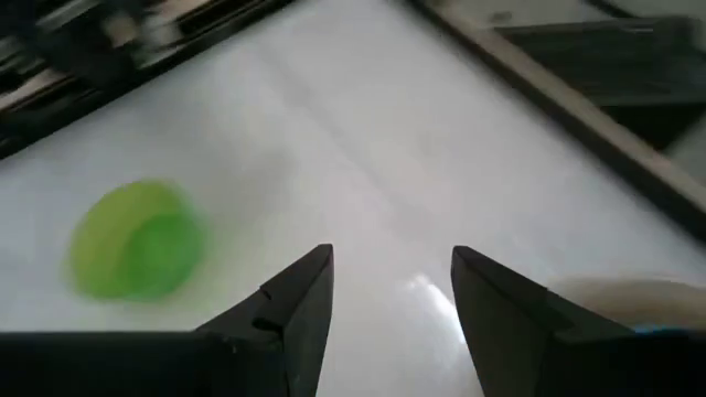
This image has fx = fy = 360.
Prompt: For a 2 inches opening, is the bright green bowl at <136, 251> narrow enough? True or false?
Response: false

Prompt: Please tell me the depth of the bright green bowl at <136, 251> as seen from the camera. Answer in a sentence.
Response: From where the picture was taken, the bright green bowl at <136, 251> is about 365 millimeters away.

